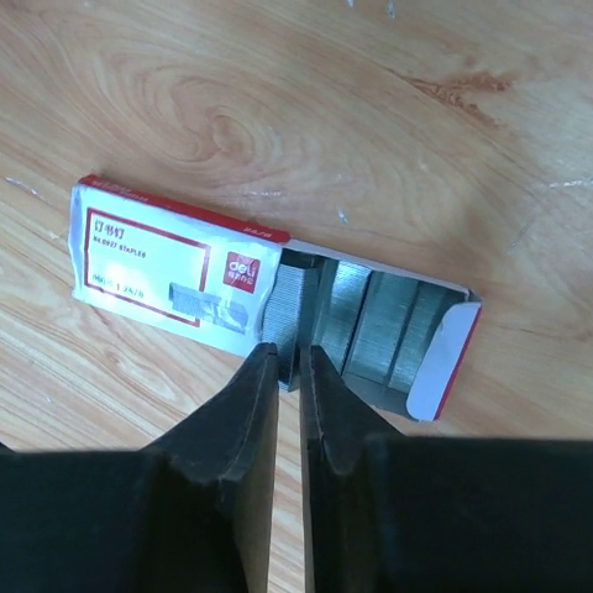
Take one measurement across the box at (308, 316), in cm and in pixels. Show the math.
Actual size ≈ 12.4 cm
Edges: (69, 242), (458, 363)
Size in the image = √((458 - 69)² + (363 - 242)²) = 407 px
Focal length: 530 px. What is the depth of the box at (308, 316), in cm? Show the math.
Depth = focal length · actual size / size in the image = 530 · 12.4 / 407 = 16.1 cm
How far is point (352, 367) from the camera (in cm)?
15.5
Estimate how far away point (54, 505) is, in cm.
3.2
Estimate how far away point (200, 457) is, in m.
0.072
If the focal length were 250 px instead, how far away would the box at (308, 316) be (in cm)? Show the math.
Depth = focal length · actual size / size in the image = 250 · 12.4 / 407 = 7.6 cm
